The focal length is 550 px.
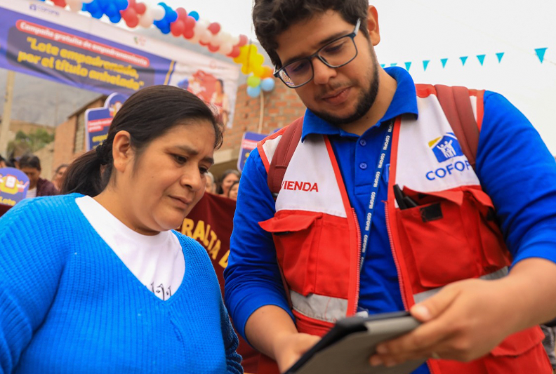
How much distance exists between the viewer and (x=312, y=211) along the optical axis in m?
1.60

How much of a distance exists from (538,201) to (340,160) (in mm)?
566

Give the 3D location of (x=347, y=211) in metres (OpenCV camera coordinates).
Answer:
(0.20, 0.07, 1.56)

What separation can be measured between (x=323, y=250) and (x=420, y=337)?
1.84 feet

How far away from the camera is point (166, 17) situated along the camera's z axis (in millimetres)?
8954

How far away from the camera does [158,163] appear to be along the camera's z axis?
1.70 metres

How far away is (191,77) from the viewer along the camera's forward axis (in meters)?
9.14

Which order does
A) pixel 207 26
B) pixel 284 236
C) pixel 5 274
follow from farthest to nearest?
pixel 207 26 → pixel 284 236 → pixel 5 274

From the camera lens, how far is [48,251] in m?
1.47

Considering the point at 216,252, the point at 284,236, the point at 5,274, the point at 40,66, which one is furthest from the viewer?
the point at 40,66

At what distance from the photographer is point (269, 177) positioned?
1753 millimetres

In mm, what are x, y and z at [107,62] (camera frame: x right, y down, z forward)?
(-2595, -1905, 8274)

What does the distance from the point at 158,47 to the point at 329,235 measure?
791cm

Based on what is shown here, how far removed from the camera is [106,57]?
8257mm

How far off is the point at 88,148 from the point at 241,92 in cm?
527

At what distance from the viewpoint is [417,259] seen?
4.76ft

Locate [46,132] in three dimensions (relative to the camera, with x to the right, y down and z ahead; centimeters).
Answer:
(-1797, -420, 4212)

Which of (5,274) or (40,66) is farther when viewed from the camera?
(40,66)

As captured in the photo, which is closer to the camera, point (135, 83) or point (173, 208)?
point (173, 208)

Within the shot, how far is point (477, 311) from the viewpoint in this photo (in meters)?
1.05

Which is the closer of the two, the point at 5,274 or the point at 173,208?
the point at 5,274

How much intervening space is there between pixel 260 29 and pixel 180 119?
393 mm

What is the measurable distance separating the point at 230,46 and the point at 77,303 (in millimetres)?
8617
